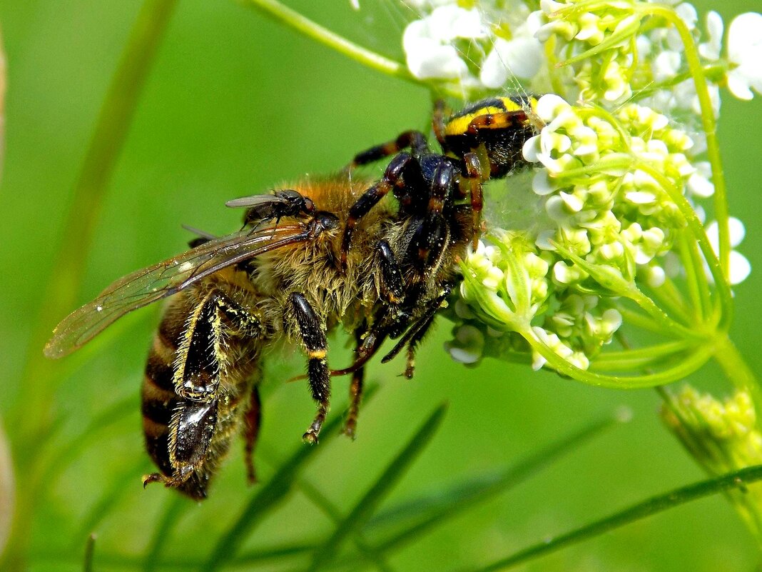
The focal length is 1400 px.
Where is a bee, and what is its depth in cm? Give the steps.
Location: (304, 288)
Edges: (144, 406), (529, 128)
Size in the image = sqrt((529 - 144)^2 + (406 - 128)^2) = 475 px
True size: about 1.6 cm
Distance = focal length * true size / size in the image = 1400 * 1.6 / 475 = 4.7 cm
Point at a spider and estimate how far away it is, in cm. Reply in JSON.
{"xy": [445, 171], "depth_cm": 4.5}
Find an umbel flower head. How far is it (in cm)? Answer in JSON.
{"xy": [588, 241], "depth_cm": 4.2}
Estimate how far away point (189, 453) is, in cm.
4.9
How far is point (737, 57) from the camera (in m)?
0.044
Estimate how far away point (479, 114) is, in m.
0.045
